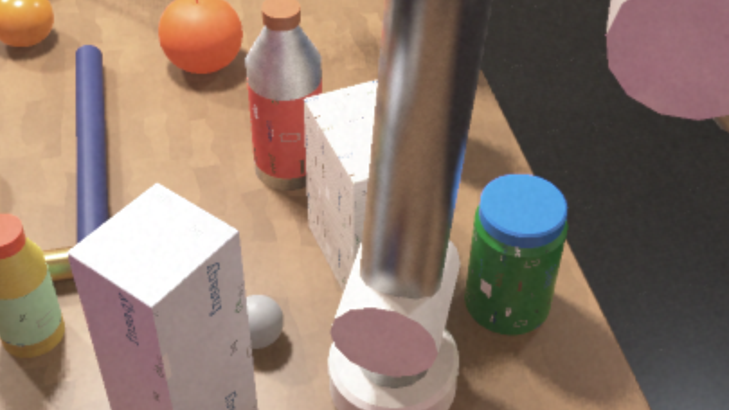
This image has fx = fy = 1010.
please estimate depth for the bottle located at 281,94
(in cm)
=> 82.1 cm
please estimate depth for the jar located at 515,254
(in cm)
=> 72.1 cm
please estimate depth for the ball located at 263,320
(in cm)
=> 76.1 cm
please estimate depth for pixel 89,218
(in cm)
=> 84.3 cm
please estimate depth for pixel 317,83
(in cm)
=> 83.5 cm
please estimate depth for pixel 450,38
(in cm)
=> 49.5 cm
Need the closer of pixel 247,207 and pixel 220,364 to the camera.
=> Pixel 220,364
